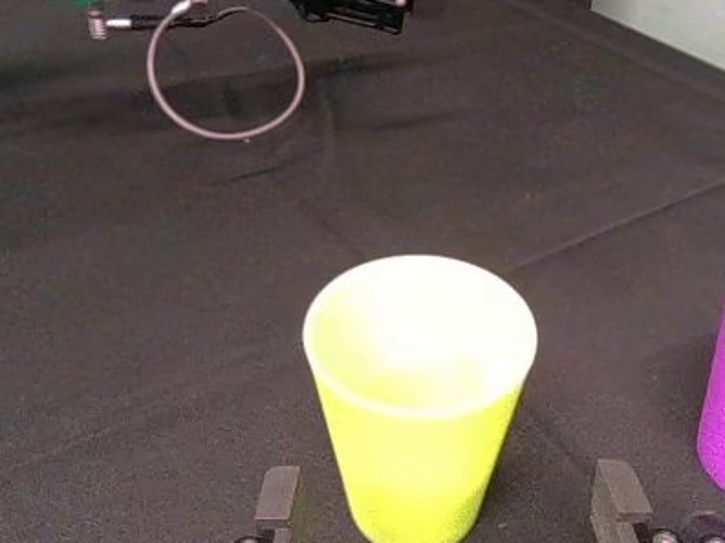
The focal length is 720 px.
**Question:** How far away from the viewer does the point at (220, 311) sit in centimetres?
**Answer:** 32.8 cm

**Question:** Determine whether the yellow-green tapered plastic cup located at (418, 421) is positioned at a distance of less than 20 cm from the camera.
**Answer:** yes

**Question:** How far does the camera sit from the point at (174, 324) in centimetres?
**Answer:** 32.2 cm

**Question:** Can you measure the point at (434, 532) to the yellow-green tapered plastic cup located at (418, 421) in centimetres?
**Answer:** 6.7 cm

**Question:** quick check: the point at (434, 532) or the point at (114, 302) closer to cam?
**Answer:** the point at (434, 532)

